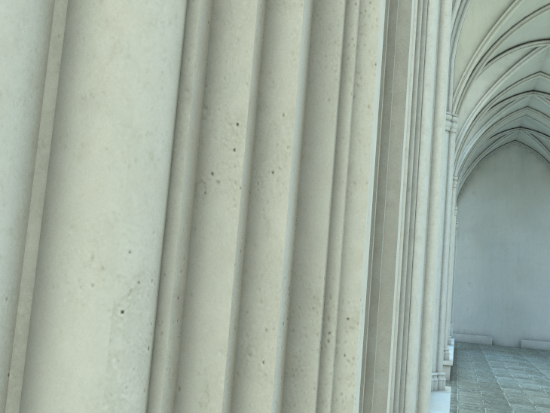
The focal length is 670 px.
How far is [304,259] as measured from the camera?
754mm

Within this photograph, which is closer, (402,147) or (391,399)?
(402,147)

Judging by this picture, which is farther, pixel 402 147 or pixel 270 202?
pixel 402 147

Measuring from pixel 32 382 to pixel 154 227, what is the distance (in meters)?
0.18

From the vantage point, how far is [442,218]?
8.91m

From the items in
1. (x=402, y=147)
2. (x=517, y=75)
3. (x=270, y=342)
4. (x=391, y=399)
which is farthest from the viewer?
(x=517, y=75)

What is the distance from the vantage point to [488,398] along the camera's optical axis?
35.4 feet

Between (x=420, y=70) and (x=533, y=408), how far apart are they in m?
7.49

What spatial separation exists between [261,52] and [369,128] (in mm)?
155

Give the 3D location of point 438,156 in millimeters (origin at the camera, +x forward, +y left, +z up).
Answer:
(4551, -1120, 342)

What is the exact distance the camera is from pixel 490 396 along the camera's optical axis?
1098 centimetres

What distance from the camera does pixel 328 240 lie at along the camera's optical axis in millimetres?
760

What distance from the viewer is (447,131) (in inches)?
357

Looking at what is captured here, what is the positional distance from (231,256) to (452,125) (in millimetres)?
8826

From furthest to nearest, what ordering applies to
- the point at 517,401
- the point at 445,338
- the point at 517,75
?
the point at 517,75 > the point at 445,338 > the point at 517,401

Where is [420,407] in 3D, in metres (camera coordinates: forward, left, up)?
(4.35, -0.95, -1.32)

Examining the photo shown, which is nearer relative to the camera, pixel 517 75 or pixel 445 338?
pixel 445 338

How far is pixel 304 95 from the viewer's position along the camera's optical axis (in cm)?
77

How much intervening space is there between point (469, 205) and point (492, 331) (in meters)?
4.83

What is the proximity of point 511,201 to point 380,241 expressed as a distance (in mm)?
25677

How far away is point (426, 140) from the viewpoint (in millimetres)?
4493

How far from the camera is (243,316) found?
0.72 metres

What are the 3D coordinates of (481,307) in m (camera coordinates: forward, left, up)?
(25.03, -7.81, -3.83)
